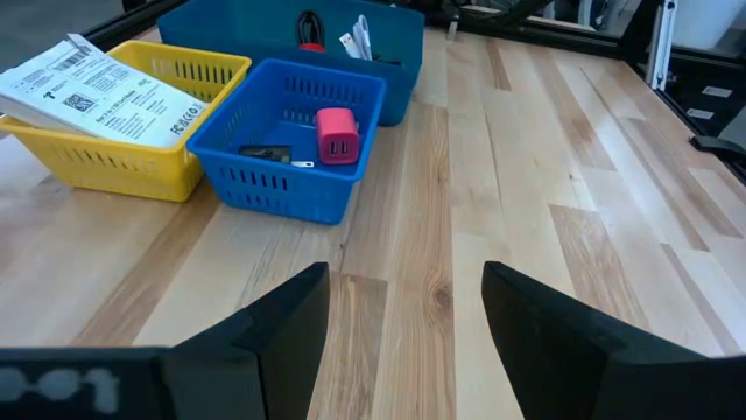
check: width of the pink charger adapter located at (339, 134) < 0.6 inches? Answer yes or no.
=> no
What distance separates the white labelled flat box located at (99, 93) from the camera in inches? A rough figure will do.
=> 10
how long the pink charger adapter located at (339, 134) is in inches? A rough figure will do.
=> 2
